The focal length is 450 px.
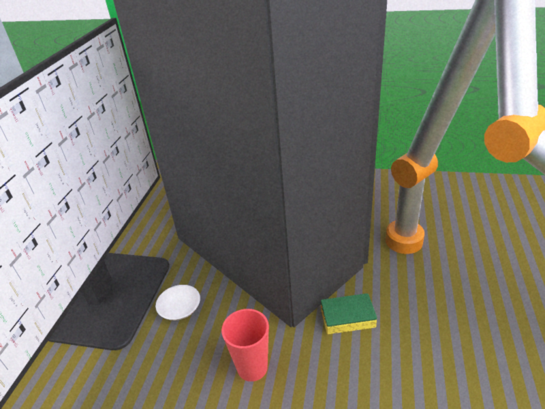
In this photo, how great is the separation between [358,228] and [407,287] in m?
0.15

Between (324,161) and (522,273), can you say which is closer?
(324,161)

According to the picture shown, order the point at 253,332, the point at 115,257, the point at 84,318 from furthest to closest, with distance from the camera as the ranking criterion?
1. the point at 115,257
2. the point at 84,318
3. the point at 253,332

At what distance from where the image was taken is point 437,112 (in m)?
0.70

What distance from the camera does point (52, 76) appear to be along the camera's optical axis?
0.66 meters

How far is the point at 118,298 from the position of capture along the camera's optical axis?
847mm

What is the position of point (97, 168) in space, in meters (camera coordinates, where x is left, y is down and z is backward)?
(0.306, -0.062, -0.785)

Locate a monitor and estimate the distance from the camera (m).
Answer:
(72, 204), 0.725 m

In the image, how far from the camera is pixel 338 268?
804 millimetres

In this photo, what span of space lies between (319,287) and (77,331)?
435 millimetres

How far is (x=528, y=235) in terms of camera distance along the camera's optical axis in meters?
0.91

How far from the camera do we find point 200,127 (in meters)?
0.68

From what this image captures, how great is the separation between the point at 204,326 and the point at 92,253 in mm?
235

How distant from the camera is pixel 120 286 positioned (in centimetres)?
87.2

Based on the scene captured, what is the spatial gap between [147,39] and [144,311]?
0.47 meters

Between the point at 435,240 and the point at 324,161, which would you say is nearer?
the point at 324,161

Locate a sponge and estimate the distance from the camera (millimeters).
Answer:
(348,313), 758 millimeters

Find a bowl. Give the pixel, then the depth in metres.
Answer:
(178,302), 0.837 metres

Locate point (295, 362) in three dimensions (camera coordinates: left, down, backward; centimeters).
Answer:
(-3.7, 25.4, -72.4)

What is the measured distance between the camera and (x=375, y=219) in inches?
38.82

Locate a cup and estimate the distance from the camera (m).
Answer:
[245, 335], 0.711 m
